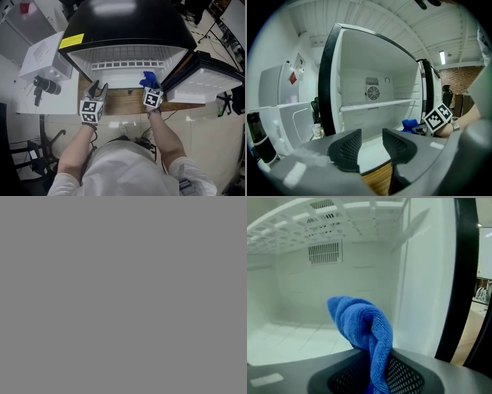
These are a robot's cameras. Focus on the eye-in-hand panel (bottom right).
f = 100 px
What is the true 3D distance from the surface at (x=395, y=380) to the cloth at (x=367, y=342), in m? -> Looks like 0.042 metres.
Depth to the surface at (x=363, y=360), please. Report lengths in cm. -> The surface at (x=363, y=360) sits about 8.4 centimetres away.
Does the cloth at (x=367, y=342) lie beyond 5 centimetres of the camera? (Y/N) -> Y
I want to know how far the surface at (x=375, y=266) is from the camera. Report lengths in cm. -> It's roughly 25.5 centimetres from the lens.
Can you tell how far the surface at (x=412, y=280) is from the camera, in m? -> I'd estimate 0.094 metres.
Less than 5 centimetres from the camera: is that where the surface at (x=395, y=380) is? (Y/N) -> N
